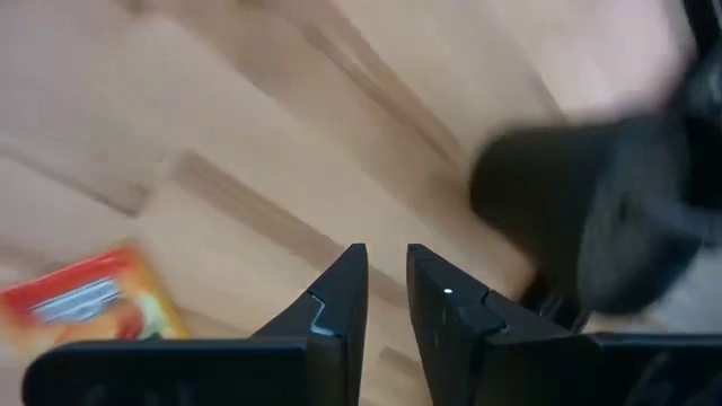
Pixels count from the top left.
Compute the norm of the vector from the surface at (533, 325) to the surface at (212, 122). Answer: 167 millimetres
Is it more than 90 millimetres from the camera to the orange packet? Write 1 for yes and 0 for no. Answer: 1
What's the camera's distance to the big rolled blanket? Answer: I'd need a view that shows the big rolled blanket, and this one doesn't.
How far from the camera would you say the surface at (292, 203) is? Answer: 209 millimetres
